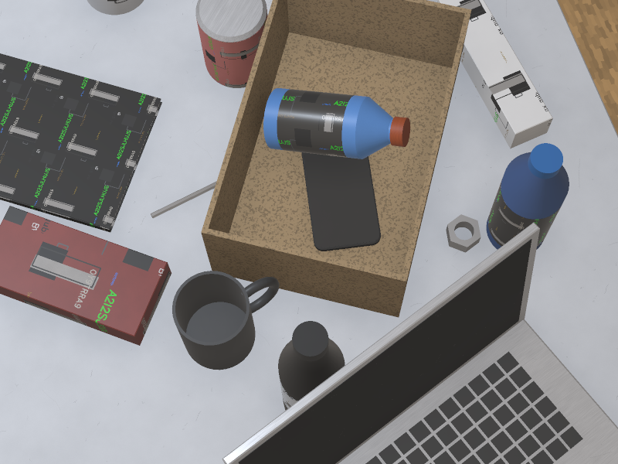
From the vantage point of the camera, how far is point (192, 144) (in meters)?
1.272

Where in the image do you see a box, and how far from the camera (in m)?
(79,275), 1.182 m

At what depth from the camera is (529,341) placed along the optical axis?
117.8 cm

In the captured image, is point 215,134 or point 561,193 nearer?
point 561,193

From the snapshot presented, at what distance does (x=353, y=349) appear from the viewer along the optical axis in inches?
46.84

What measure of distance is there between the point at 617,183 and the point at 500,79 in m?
0.168

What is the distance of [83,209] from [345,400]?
394 mm

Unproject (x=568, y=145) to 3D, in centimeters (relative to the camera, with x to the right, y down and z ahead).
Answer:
(28.2, -9.4, 126.6)

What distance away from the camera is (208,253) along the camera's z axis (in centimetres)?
116.2

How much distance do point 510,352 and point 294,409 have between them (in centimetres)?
30.9

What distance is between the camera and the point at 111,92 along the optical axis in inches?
50.57

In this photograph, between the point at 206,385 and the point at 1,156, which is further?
the point at 1,156

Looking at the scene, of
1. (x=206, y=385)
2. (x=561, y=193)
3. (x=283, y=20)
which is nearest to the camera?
(x=561, y=193)

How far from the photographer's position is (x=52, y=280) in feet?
3.874

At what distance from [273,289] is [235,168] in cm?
13.0

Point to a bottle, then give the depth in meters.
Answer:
[528,195], 1.092 meters

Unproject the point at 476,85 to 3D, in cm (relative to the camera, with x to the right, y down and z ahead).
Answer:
(18.5, -16.2, 128.6)

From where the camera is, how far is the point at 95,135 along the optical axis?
4.155 feet

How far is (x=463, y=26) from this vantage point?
118.2 cm
